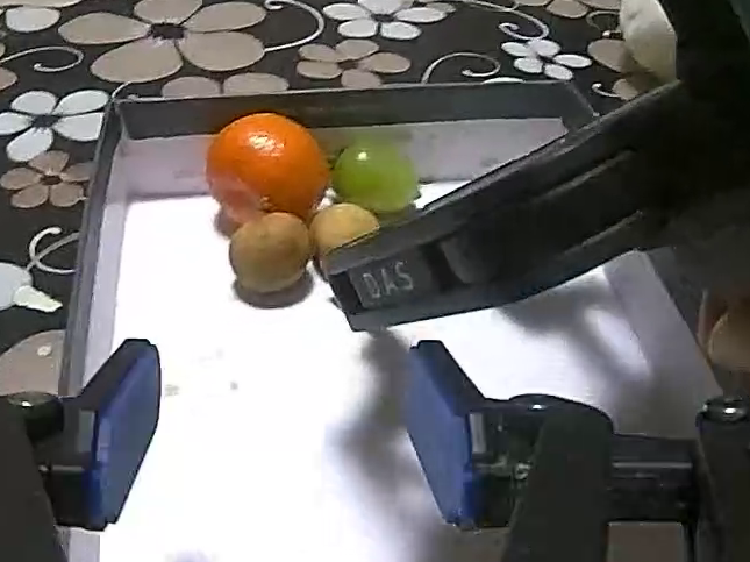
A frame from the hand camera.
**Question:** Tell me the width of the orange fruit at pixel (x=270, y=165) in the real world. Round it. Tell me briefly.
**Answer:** Edge to edge, the orange fruit at pixel (x=270, y=165) spans 0.04 metres.

